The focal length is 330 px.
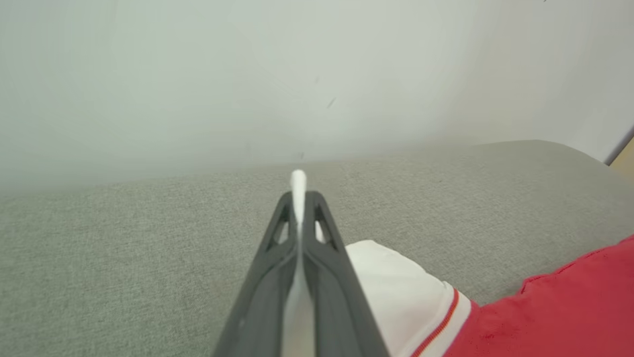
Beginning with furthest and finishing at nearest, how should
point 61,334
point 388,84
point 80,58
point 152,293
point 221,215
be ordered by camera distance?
point 388,84, point 80,58, point 221,215, point 152,293, point 61,334

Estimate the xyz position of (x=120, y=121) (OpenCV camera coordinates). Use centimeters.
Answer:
(-20.9, -6.1, 33.4)

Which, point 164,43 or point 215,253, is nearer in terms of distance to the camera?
point 215,253

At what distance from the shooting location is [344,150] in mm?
525

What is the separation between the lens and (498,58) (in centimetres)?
56.1

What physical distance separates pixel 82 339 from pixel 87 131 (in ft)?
0.84

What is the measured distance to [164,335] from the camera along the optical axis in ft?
0.50

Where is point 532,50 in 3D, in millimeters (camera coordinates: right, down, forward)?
(377, -223, 583)

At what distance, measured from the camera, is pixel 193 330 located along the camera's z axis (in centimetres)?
15.8

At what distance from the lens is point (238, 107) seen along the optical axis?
39.8 cm

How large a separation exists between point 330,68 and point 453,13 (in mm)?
203

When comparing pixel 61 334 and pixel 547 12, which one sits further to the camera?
pixel 547 12

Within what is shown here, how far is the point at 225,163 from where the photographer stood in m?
0.43

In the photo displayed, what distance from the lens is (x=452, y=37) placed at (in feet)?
1.64

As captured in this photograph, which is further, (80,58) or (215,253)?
(80,58)

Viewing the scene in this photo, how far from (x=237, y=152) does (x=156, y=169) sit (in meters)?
0.10

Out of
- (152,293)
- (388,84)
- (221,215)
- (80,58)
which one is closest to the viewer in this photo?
(152,293)

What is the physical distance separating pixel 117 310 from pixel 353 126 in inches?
16.33

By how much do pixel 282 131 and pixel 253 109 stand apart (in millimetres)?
56

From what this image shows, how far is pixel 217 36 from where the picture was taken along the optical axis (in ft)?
1.12

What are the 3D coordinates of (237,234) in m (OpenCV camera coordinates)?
(-0.056, 0.040, 0.226)

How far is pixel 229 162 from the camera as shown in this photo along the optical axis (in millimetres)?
433

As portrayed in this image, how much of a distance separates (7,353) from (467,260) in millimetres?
285
